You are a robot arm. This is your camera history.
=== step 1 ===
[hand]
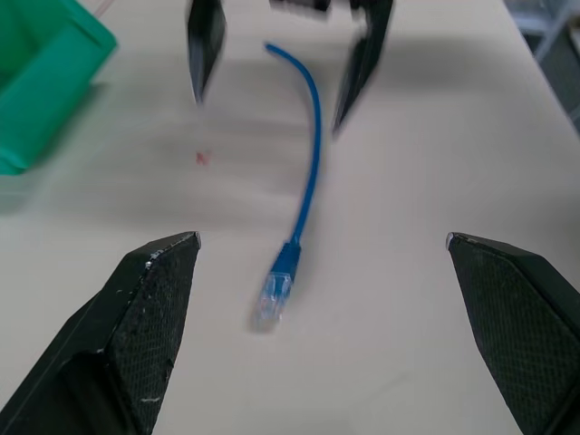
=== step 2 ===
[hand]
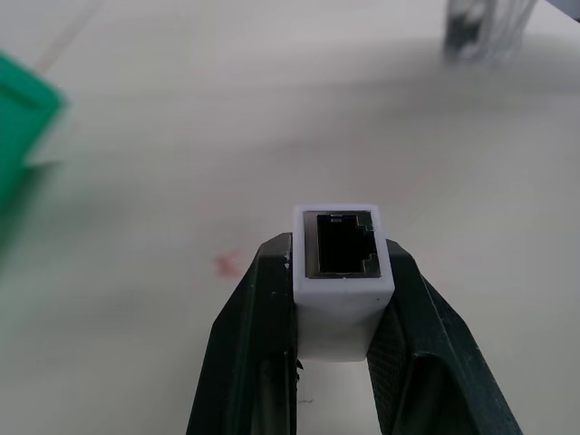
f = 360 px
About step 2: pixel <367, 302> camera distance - 67 millimetres
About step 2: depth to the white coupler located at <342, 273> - 71 millimetres
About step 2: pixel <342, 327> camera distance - 74 millimetres
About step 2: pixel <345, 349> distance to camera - 80 millimetres
